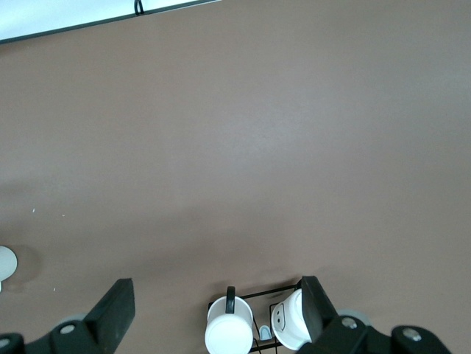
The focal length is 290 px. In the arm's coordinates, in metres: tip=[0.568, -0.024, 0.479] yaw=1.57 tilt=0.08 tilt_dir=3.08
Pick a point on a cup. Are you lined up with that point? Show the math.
Cup: at (228, 335)
Spot straight below the gripper: (229, 198)
Error right in the picture ≈ -0.003 m
Error up in the picture ≈ -0.234 m
Picture right, in the arm's axes = (cos(yaw), sin(yaw)) = (cos(1.57), sin(1.57)) = (0.001, 1.000)
Picture up, in the arm's axes = (-sin(yaw), cos(yaw)) = (-1.000, 0.001)
Move = error right * picture right + error up * picture up = -0.003 * (0.001, 1.000) + (-0.234) * (-1.000, 0.001) = (0.234, -0.003) m
Target = tip + move = (0.568, -0.024) + (0.234, -0.003) = (0.802, -0.027) m
Length of the move = sqrt(0.234^2 + (-0.003)^2) = 0.234 m
Lined up (within 0.02 m)? 0.234 >= 0.02, so no
